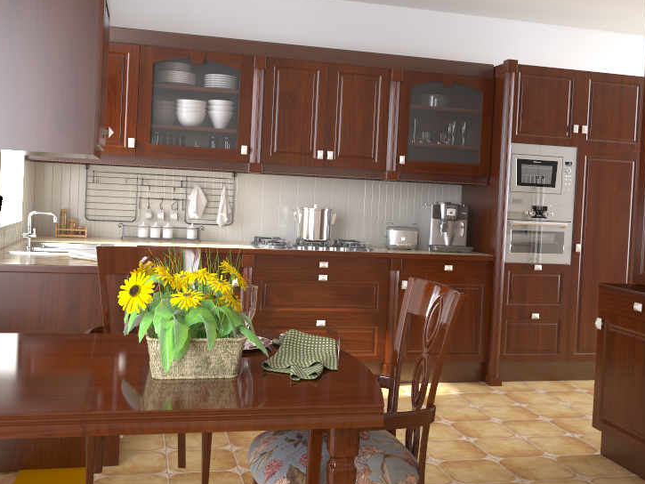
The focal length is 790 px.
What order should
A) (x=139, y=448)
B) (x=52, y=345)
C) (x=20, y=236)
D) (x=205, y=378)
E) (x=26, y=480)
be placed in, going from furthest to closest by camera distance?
1. (x=20, y=236)
2. (x=139, y=448)
3. (x=26, y=480)
4. (x=52, y=345)
5. (x=205, y=378)

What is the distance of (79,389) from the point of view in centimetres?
150

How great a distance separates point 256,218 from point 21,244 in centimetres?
154

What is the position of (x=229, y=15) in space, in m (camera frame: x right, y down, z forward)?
(-0.60, -1.45, 5.04)

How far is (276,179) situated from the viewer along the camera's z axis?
5.18 m

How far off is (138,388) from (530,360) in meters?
3.93

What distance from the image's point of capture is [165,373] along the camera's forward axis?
1.61m

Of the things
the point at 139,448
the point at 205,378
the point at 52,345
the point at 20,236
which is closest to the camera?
the point at 205,378

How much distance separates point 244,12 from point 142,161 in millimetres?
1250

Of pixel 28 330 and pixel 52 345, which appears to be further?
pixel 28 330

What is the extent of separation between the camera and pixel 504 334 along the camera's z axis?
196 inches

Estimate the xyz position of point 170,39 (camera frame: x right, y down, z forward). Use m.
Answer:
(-0.87, -1.17, 4.54)

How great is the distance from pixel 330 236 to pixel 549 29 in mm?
2248

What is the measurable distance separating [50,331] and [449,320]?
199 centimetres

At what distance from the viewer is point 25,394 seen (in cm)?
145

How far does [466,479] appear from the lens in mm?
3238

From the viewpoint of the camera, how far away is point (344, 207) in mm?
5294

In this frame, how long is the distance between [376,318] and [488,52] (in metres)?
2.08

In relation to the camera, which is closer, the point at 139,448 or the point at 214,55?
the point at 139,448

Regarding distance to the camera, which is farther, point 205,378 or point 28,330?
point 28,330

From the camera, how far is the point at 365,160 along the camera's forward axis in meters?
4.83

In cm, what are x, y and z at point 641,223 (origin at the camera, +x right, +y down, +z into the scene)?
(146, -8, 354)

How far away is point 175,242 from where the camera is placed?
4.77 metres
